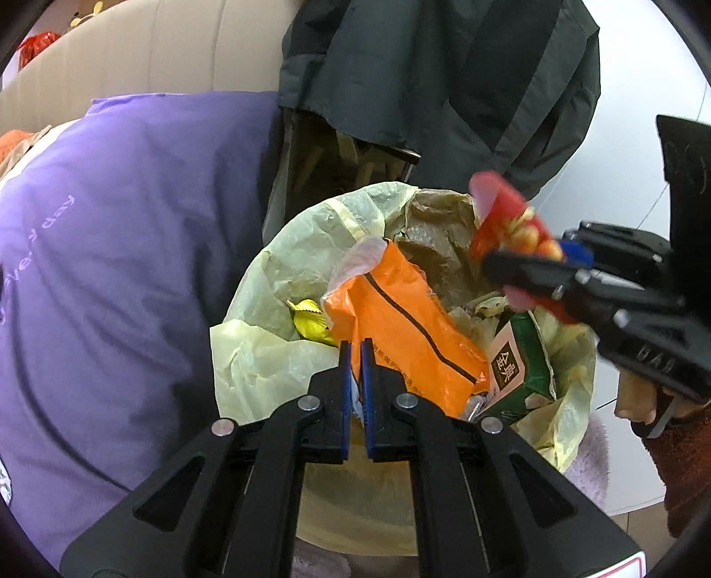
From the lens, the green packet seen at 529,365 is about 13.6 cm away.
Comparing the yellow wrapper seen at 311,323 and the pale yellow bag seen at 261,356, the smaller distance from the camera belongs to the pale yellow bag.
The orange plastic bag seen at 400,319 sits 14.3 cm from the camera.
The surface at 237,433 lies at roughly 6.3 cm from the camera.
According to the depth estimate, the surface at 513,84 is 27.7 cm from the camera.
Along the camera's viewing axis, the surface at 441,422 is 6.7 cm out.
